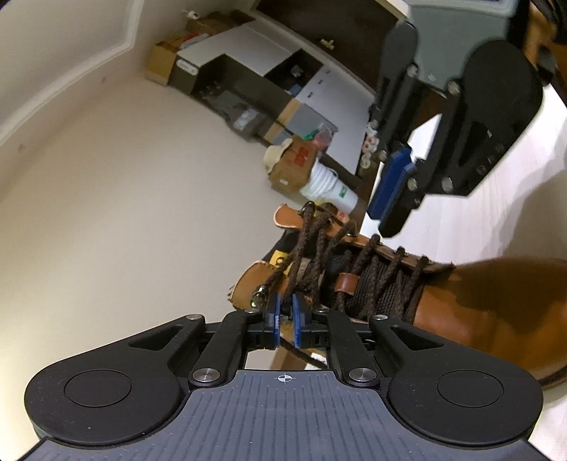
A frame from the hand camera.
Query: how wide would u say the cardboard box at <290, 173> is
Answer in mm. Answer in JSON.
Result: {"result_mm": 268}
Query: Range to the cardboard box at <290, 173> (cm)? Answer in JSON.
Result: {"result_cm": 206.4}
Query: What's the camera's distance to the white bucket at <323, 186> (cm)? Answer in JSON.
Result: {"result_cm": 212.0}
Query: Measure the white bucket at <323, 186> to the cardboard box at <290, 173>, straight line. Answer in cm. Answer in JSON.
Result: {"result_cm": 28.9}
